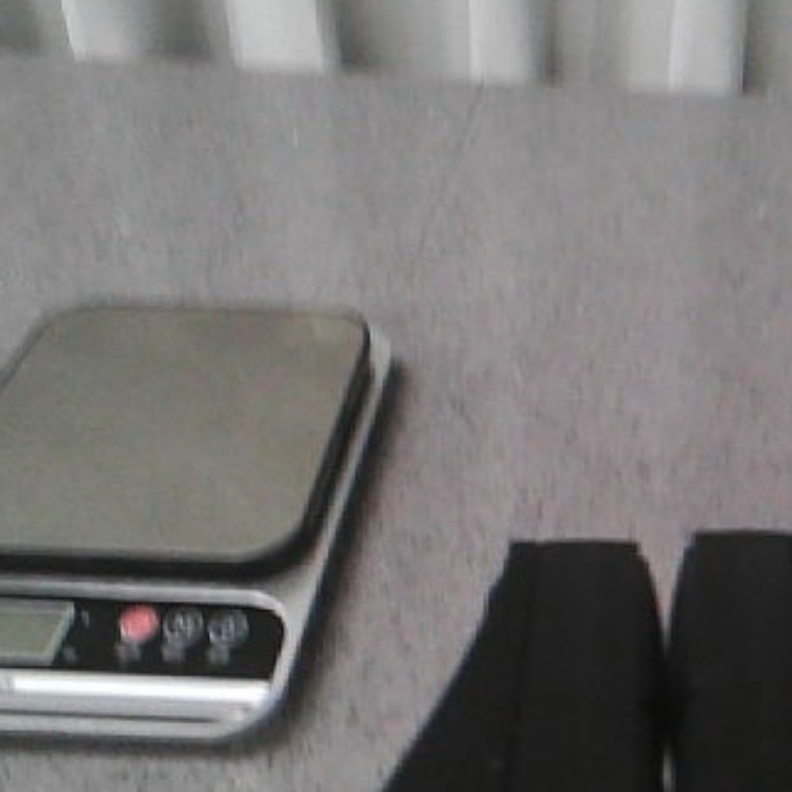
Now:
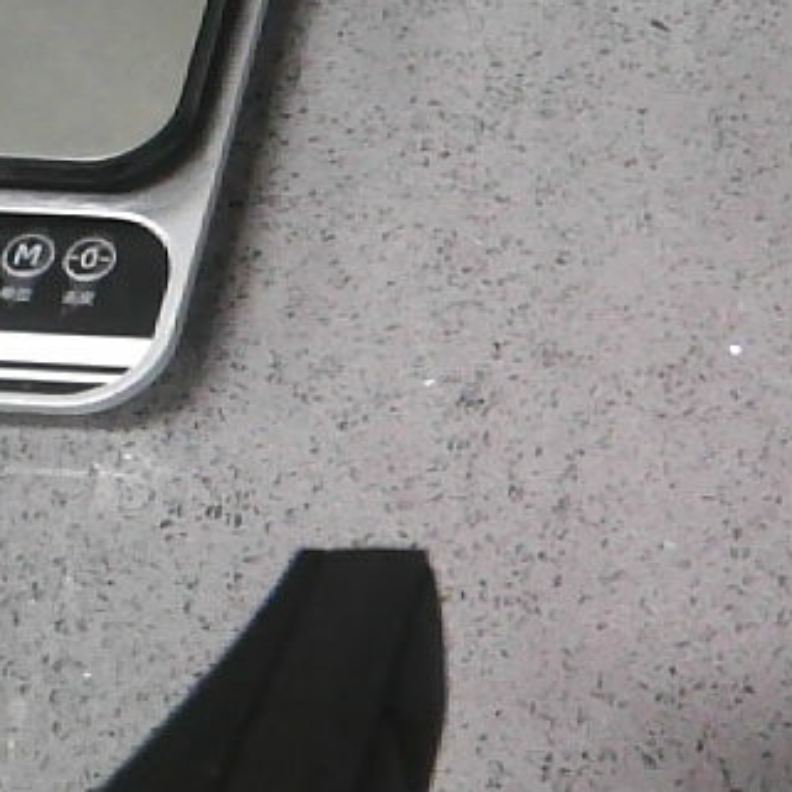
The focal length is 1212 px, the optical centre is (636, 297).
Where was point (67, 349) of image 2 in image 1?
[208, 692]
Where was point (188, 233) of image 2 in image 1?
[299, 608]
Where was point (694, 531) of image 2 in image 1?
out of view
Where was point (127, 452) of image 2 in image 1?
[237, 777]
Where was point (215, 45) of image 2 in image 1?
[325, 480]
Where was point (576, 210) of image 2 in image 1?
hidden
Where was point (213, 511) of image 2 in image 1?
out of view
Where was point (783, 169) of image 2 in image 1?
hidden
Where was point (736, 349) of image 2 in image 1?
hidden
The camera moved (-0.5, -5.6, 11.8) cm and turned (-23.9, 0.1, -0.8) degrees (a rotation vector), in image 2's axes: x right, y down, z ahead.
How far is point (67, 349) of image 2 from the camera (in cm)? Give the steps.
In image 1: (208, 692)
Lens distortion: small
Corrected for the turn = (208, 692) rotated by (23.9, -0.1, 0.8) degrees = (222, 167)
Shift in y = 167 - 349 = -182 px
Pixels from centre = 167 - 297 = -130 px
Depth = (focal length * move down - pixels from centre * move ahead) / shift = (1212 * (-5.6) - (-130) * 11.8) / (-182) = (-6787.2 - (-1534)) / (-182) = -5253.2 / (-182) = 28.9 cm
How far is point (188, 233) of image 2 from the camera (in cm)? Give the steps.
In image 1: (299, 608)
Lens distortion: small
Corrected for the turn = (299, 608) rotated by (23.9, -0.1, 0.8) degrees = (302, 89)
Shift in y = 89 - 233 = -144 px
Pixels from centre = 89 - 297 = -208 px
Depth = (focal length * move down - pixels from centre * move ahead) / shift = (1212 * (-5.6) - (-208) * 11.8) / (-144) = (-6787.2 - (-2454.4)) / (-144) = -4332.8 / (-144) = 30.1 cm
